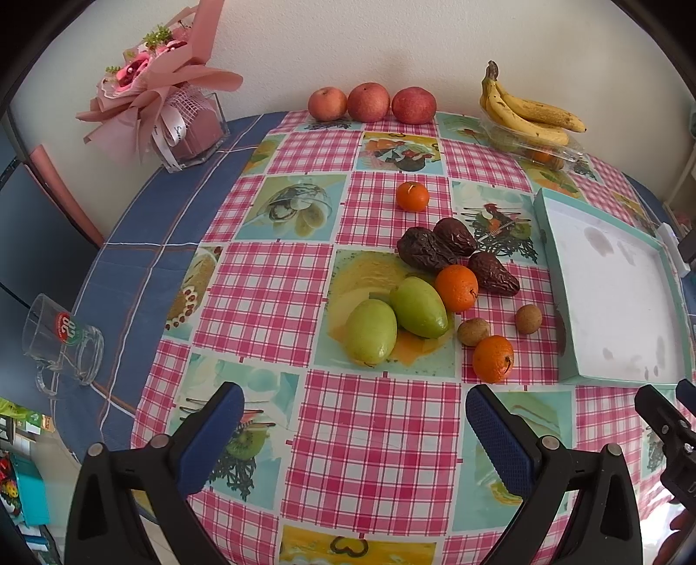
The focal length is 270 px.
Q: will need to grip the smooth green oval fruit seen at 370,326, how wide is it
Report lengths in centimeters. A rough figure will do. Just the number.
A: 4
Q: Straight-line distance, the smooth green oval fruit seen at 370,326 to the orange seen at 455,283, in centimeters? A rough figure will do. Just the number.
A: 7
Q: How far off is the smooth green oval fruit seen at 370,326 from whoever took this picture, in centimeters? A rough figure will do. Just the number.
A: 18
